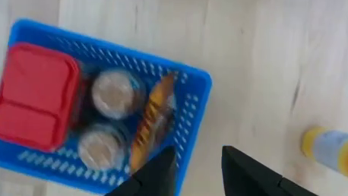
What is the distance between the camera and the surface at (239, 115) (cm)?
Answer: Roughly 24.2 centimetres.
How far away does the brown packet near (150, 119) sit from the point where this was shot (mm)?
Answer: 180 millimetres from the camera.
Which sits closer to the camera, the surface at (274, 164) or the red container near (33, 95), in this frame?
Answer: That would be the red container near (33, 95).
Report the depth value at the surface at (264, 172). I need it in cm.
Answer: About 7.7 centimetres from the camera.
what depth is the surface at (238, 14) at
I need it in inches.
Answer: That's 9.4 inches.
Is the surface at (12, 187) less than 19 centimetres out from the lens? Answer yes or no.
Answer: no
